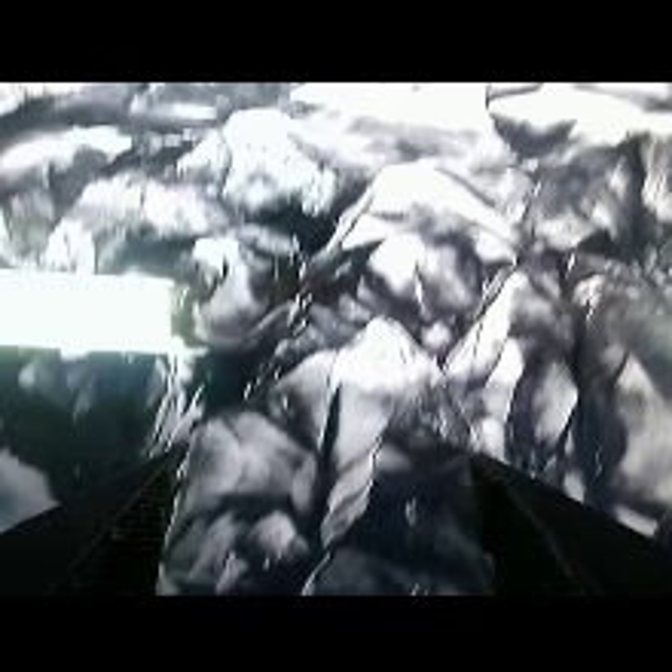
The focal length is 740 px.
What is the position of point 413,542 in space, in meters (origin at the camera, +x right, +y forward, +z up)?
(0.036, 0.337, -0.095)

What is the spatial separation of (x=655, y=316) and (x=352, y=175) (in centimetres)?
14.7

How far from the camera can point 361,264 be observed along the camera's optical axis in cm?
30.8

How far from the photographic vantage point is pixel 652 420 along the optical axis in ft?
1.104

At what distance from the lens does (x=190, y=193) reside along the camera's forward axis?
295 mm

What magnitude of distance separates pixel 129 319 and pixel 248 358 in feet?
0.171

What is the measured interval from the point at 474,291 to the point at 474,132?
2.56 inches

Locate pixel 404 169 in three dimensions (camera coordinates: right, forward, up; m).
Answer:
(0.028, 0.302, 0.068)

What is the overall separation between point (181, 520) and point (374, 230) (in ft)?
0.501

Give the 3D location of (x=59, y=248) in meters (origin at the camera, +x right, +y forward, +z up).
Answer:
(-0.112, 0.294, 0.035)

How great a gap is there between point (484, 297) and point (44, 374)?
0.619 feet

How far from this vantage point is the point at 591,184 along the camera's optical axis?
311 mm

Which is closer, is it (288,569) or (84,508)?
(84,508)

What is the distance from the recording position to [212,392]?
31.4cm

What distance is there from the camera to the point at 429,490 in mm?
333

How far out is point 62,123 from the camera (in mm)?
284

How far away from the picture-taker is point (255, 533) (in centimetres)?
32.8

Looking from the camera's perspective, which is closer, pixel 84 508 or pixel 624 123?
pixel 84 508

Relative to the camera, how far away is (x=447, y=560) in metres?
0.340

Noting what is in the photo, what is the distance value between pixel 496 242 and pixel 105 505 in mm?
246
